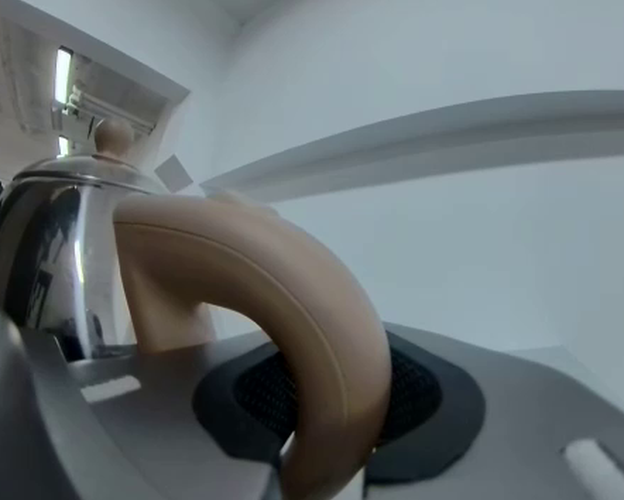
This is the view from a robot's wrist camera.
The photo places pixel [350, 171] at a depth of 30.5 inches.
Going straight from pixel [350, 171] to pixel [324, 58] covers 20.7 inches.
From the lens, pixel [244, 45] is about 44.6 inches away.
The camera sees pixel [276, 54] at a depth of 35.3 inches.
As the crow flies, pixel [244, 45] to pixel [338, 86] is 45.2 inches.
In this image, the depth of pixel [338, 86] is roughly 25.5 inches.
